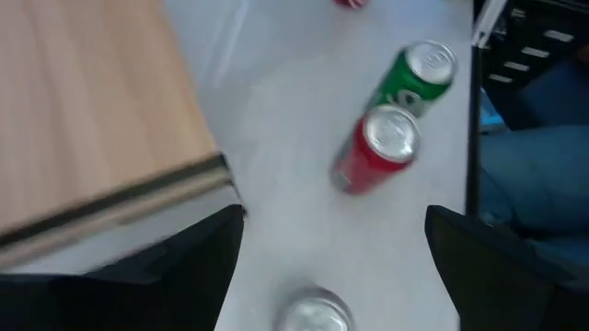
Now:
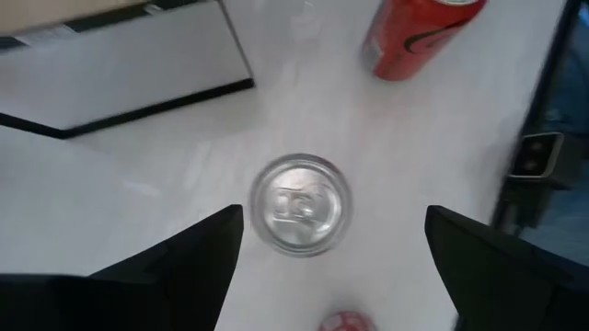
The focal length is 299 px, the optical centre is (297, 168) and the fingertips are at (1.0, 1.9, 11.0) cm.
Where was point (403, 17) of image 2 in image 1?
[361, 163]
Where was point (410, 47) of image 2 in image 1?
[369, 180]
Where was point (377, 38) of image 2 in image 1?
[344, 172]
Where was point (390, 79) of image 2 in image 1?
[356, 194]
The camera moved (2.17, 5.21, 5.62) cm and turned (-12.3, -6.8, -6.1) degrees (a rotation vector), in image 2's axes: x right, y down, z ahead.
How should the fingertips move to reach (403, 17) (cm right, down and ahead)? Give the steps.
In image 1: (361, 163)
Lens distortion: small
With the camera's turn undone = (361, 163) rotated by (12.3, 6.8, 6.1) degrees = (405, 106)
Parallax in y = 106 - 17 = 89 px
Pixels from centre = 106 - 168 = -62 px
Depth = (focal length * move down - pixels from centre * move ahead) / parallax = (299 * 5.21 - (-62) * 5.62) / 89 = (1557.79 - (-348.44)) / 89 = 1906.23 / 89 = 21.4 cm
Right of the camera ≈ 7.7 cm
Down from the camera ≈ -10.9 cm
From the fingertips = (right, down, depth) - fingertips = (7.7, -10.9, 21.4) - (1.0, 1.9, 11.0) = (6.7, -12.8, 10.4) cm
Between the fingers? no
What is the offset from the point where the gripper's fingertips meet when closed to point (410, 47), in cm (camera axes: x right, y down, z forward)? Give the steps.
In image 1: (369, 180)
Lens distortion: small
With the camera's turn undone = (369, 180) rotated by (12.3, 6.8, 6.1) degrees = (411, 125)
Parallax in y = 125 - 47 = 78 px
Pixels from centre = 125 - 168 = -43 px
Depth = (focal length * move down - pixels from centre * move ahead) / parallax = (299 * 5.21 - (-43) * 5.62) / 78 = (1557.79 - (-241.66)) / 78 = 1799.45 / 78 = 23.1 cm
Right of the camera ≈ 8.9 cm
Down from the camera ≈ -9.5 cm
From the fingertips = (right, down, depth) - fingertips = (8.9, -9.5, 23.1) - (1.0, 1.9, 11.0) = (7.9, -11.4, 12.1) cm
Between the fingers? no
